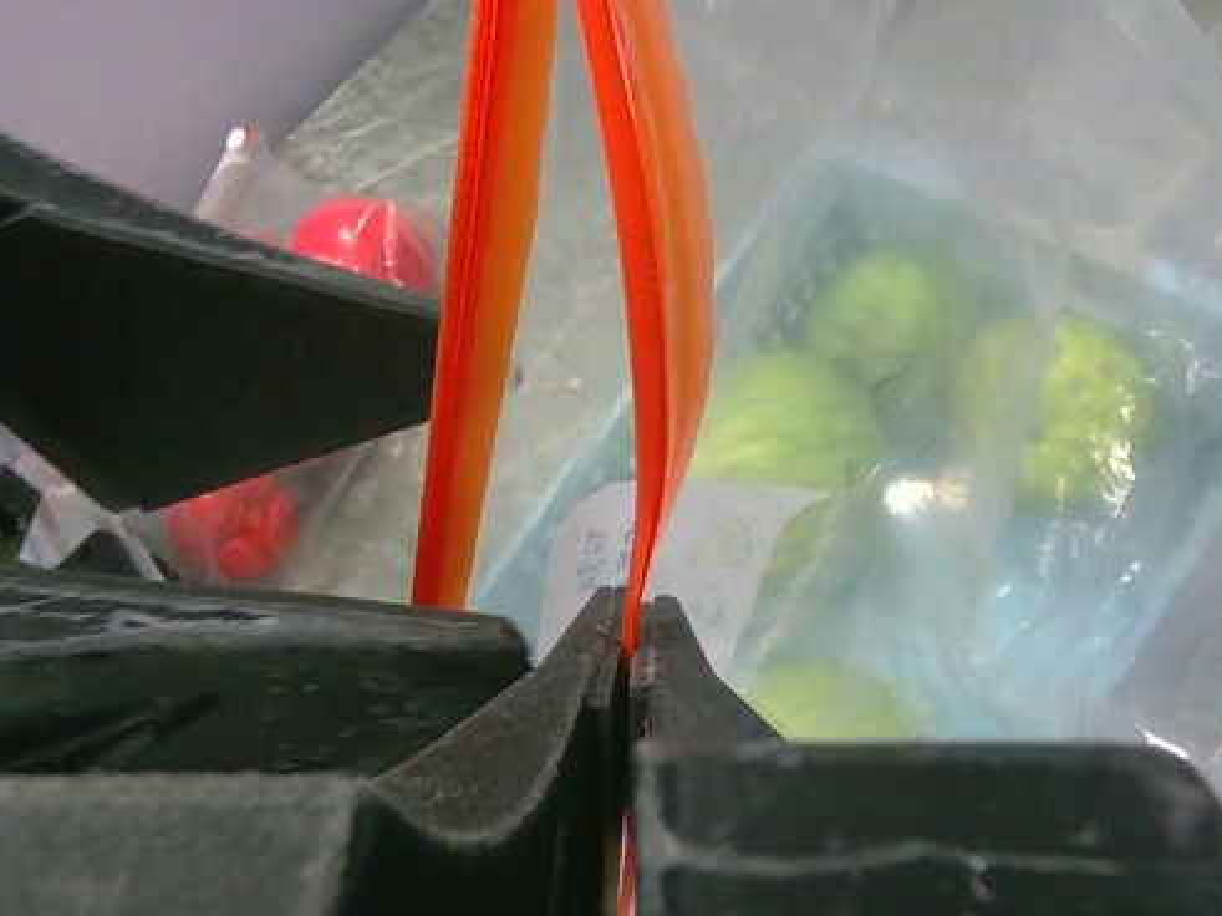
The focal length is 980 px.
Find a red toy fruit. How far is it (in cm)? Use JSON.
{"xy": [235, 533], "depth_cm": 48.8}
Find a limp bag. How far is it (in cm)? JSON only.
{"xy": [1051, 466], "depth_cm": 37.2}
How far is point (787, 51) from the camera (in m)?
0.546
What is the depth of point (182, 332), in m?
0.142
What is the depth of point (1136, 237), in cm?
44.2
